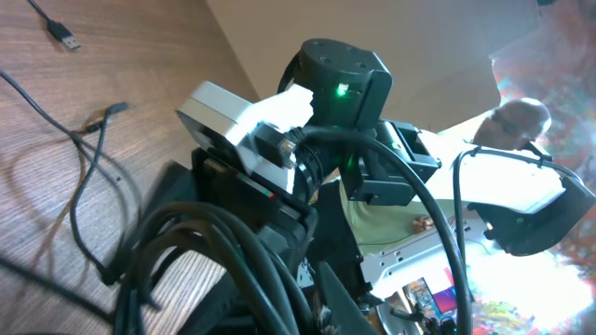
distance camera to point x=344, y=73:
196 millimetres
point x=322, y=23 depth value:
826 millimetres
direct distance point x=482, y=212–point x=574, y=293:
3623 millimetres
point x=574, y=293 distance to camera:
2877 millimetres
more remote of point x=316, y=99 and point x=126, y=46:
point x=126, y=46
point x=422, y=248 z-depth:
447 millimetres
